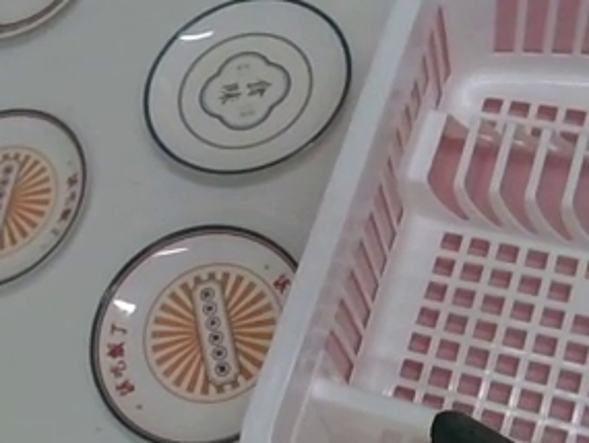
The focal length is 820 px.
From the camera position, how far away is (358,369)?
0.557 meters

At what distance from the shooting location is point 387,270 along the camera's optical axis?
0.585 metres

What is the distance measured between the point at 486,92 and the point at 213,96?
0.741ft

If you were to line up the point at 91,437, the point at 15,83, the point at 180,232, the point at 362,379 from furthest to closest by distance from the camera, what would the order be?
the point at 15,83 → the point at 180,232 → the point at 91,437 → the point at 362,379

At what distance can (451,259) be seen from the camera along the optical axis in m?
0.595

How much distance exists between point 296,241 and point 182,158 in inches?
5.04

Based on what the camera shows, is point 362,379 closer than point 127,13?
Yes

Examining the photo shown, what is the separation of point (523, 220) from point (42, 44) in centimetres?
48.4

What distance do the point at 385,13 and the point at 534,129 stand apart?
176 mm

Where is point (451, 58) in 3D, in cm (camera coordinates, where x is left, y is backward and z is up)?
(-11.3, -62.8, 11.6)

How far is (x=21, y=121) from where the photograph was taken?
749 millimetres

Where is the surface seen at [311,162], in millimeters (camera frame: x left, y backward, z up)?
(-12, -676, 46)

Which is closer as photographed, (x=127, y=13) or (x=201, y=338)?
(x=201, y=338)

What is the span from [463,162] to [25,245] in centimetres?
36.8

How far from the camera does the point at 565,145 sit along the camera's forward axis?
60.2 centimetres

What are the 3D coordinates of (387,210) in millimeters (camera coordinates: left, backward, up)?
(-61, -557, 6)

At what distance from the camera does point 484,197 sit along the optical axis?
2.003ft

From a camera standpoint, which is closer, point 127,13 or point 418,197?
point 418,197

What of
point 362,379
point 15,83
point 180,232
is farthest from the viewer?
point 15,83

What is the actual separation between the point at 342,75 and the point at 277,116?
2.44 inches

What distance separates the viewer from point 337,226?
475 millimetres

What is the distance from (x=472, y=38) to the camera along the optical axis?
62.5 cm

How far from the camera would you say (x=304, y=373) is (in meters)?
0.458
